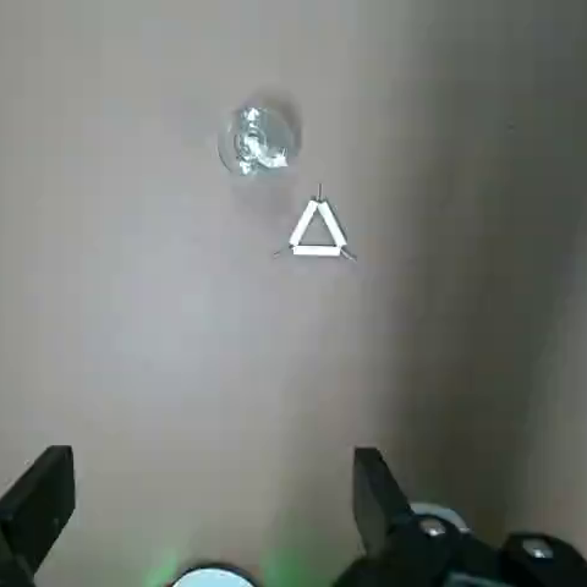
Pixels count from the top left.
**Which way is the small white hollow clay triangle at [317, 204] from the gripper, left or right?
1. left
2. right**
2.

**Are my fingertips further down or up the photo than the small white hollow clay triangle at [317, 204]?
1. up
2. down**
2.

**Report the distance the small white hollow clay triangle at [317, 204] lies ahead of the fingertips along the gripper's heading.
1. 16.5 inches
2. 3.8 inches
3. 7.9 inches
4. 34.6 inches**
1.

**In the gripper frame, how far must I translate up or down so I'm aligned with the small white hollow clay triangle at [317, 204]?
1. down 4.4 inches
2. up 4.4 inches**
2.

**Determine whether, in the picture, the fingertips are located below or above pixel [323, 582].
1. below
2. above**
2.

